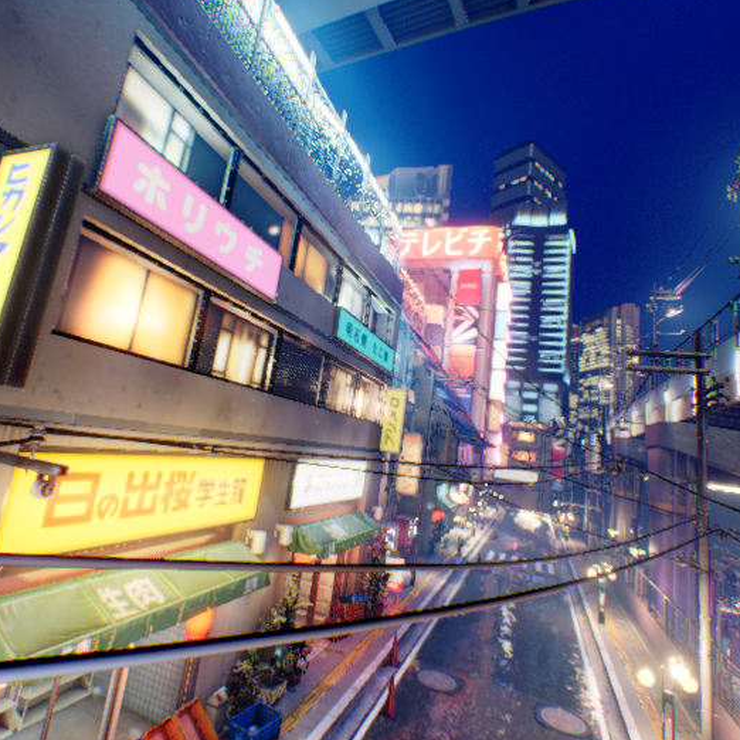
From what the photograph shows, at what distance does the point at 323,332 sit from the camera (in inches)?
501

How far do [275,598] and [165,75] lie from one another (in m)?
11.7

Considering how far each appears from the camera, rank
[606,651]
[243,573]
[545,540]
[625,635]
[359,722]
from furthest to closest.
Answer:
[545,540] → [625,635] → [606,651] → [359,722] → [243,573]

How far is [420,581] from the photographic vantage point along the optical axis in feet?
72.0

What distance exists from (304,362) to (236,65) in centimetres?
741

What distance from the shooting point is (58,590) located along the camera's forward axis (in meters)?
5.98

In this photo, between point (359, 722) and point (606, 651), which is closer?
point (359, 722)

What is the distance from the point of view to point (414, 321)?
4157 centimetres

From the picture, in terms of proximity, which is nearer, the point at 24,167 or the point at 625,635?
the point at 24,167

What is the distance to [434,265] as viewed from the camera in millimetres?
54773

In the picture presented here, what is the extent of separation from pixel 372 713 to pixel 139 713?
16.9 feet

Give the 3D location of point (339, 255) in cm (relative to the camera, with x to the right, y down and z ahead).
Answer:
(-95, -351, 1358)

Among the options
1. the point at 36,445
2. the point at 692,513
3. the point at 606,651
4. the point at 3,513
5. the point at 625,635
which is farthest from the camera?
the point at 692,513

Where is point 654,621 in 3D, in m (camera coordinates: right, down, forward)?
(10.53, 9.28, 17.84)

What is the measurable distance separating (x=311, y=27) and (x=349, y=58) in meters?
3.79

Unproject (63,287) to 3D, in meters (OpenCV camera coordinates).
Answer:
(-3.93, -1.07, 5.61)

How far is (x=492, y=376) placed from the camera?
51833 millimetres

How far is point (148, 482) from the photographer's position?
7378 mm

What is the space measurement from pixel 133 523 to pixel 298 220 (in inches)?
303

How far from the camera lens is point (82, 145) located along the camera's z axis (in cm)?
566

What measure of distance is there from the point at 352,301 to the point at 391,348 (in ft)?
10.5

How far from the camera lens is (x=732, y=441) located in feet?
76.6

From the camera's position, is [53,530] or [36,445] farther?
[53,530]
